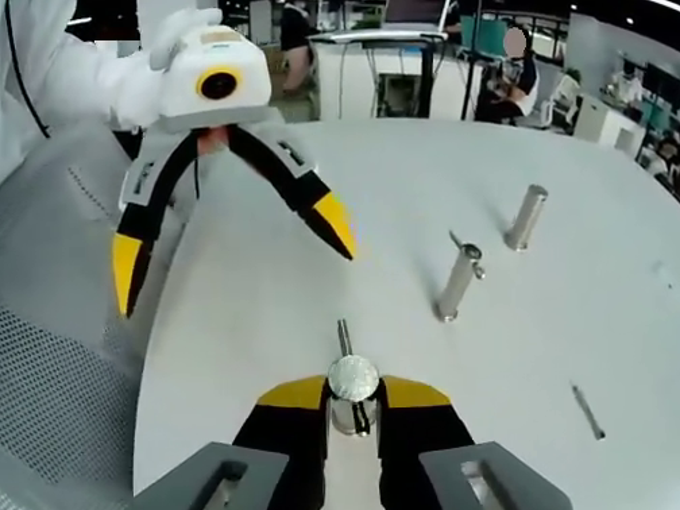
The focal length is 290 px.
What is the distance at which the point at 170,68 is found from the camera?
11.9 cm

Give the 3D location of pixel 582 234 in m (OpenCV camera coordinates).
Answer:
(0.297, -0.025, 0.258)

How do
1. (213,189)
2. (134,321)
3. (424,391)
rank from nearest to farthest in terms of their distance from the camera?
(424,391) < (134,321) < (213,189)

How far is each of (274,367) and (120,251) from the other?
12.1cm

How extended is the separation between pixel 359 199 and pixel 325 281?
11.7 centimetres

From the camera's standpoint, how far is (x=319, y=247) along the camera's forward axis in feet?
0.812

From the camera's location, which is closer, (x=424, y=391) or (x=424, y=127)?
(x=424, y=391)

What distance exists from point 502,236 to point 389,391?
8.83 inches

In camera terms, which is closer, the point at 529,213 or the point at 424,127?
the point at 529,213

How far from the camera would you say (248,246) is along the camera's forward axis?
252mm

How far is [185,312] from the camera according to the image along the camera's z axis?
0.651ft

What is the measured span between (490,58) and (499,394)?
1923mm

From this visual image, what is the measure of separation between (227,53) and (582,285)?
1.118ft

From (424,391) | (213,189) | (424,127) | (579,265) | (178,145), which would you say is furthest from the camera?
(424,127)

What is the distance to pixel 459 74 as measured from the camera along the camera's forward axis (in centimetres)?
159.7

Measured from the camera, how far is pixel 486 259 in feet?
0.764

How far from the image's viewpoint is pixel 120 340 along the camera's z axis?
18.4 centimetres

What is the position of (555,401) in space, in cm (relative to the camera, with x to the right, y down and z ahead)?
(14.7, 10.0, 13.5)

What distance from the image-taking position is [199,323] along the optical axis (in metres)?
0.192

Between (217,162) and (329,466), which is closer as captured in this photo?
(329,466)

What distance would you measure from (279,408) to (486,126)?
620 millimetres

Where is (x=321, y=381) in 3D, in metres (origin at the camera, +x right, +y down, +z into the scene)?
(-0.007, 0.050, 0.106)

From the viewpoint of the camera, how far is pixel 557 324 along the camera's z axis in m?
0.179
